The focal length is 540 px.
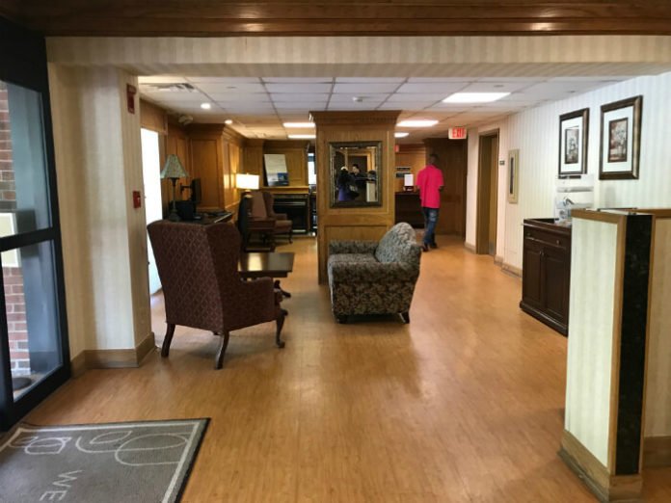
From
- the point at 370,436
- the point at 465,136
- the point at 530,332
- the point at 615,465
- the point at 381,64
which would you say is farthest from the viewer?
the point at 465,136

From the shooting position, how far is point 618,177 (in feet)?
16.1

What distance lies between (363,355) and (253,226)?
19.3 feet

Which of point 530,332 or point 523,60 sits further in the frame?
point 530,332

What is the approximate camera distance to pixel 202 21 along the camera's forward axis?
341cm

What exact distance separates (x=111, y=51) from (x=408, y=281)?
2.97 metres

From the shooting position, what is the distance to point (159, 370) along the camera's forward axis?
392 centimetres

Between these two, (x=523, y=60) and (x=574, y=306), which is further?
(x=523, y=60)

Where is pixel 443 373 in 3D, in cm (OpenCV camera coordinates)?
(77, 87, 384)

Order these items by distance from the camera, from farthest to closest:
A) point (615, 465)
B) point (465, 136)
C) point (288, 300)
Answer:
1. point (465, 136)
2. point (288, 300)
3. point (615, 465)

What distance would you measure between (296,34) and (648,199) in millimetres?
3212

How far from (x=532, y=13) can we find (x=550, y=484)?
2.74 meters

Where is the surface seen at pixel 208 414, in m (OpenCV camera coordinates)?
(-0.75, 0.97, 3.19)

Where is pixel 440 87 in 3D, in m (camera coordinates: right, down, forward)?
(0.99, -1.55, 5.08)

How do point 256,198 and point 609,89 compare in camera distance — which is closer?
point 609,89

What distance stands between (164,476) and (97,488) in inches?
11.3

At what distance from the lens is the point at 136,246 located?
400cm

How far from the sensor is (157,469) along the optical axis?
259cm

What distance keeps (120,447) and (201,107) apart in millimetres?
4531

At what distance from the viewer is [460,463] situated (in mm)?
2633

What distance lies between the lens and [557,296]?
15.8 ft

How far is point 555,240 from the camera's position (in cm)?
481

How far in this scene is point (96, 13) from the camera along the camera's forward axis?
11.0ft
